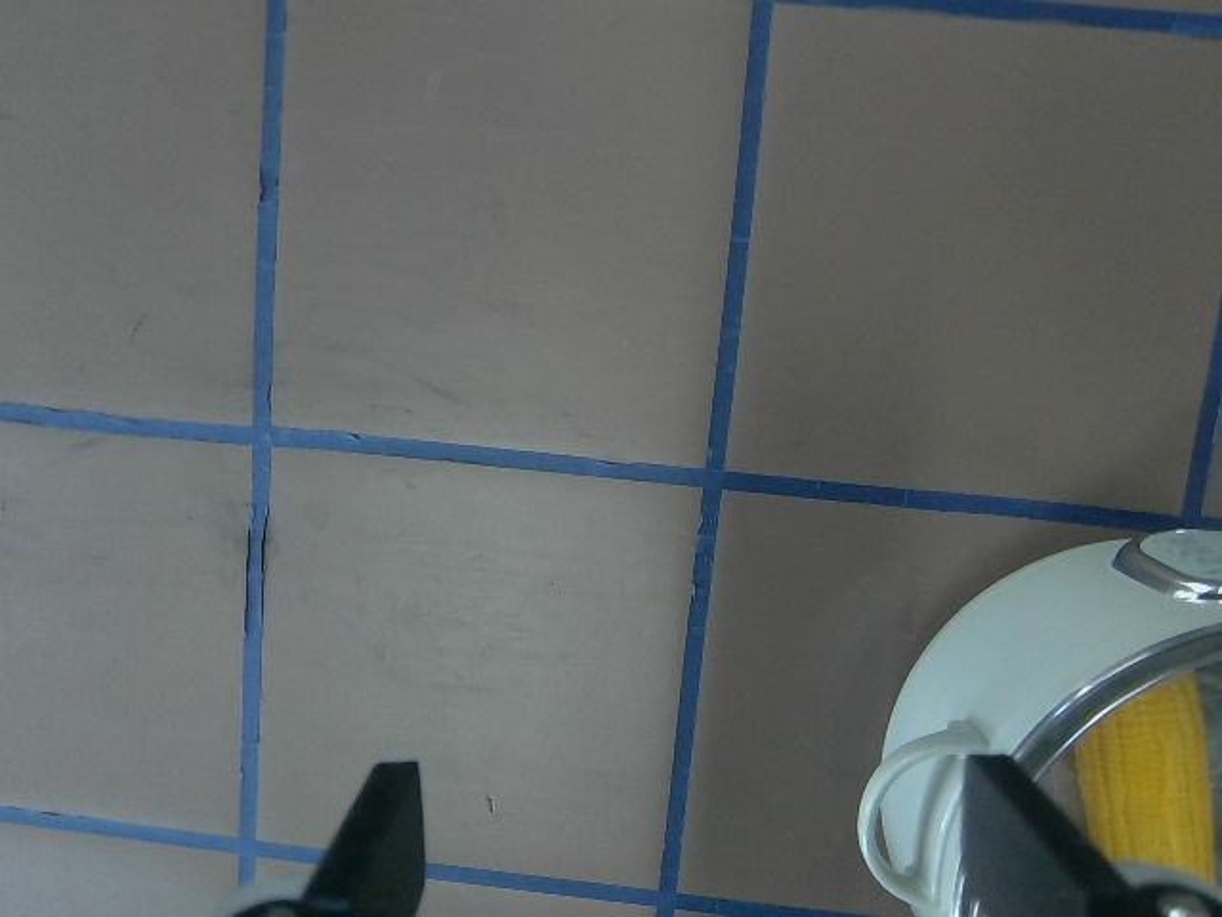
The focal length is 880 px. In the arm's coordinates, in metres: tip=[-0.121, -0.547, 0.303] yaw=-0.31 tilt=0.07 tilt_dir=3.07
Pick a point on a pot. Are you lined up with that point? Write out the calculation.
Pot: at (995, 667)
Spot straight below the gripper: (682, 500)
Error right in the picture ~ 0.131 m
Error up in the picture ~ -0.055 m
Picture right, in the arm's axes = (cos(yaw), sin(yaw)) = (cos(-0.31), sin(-0.31)) = (0.952, -0.305)
Picture up, in the arm's axes = (-sin(yaw), cos(yaw)) = (0.305, 0.952)
Move = error right * picture right + error up * picture up = 0.131 * (0.952, -0.305) + (-0.055) * (0.305, 0.952) = (0.108, -0.092) m
Goal = tip + move = (-0.121, -0.547) + (0.108, -0.092) = (-0.013, -0.639) m
Length of the move = sqrt(0.108**2 + (-0.092)**2) = 0.142 m
Lined up (within 0.02 m)? 0.142 >= 0.02, so no
